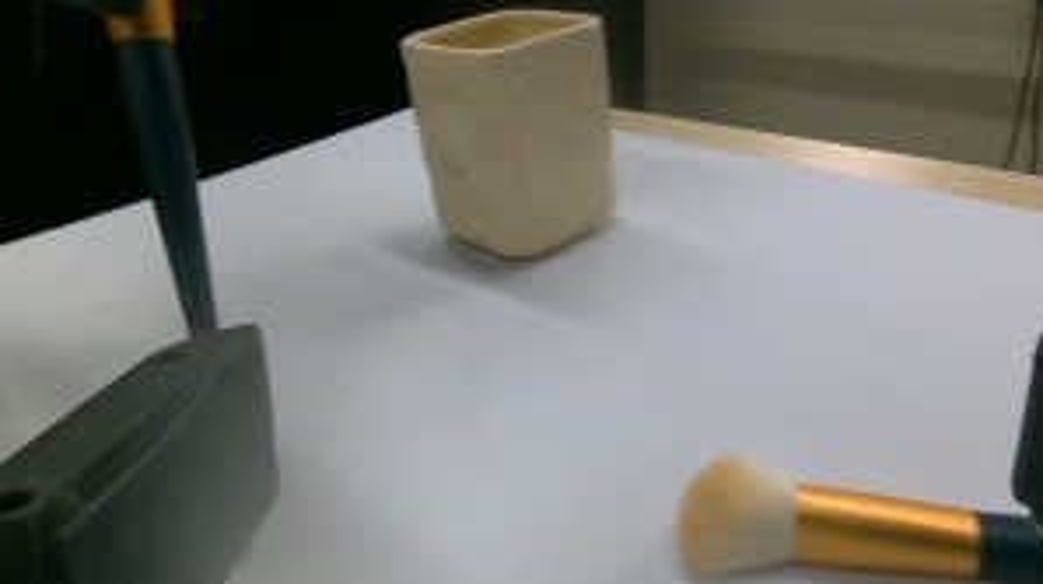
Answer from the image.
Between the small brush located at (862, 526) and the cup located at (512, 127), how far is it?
22.9 cm
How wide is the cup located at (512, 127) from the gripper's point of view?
9.6 cm
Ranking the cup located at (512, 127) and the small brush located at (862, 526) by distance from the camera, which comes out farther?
the cup
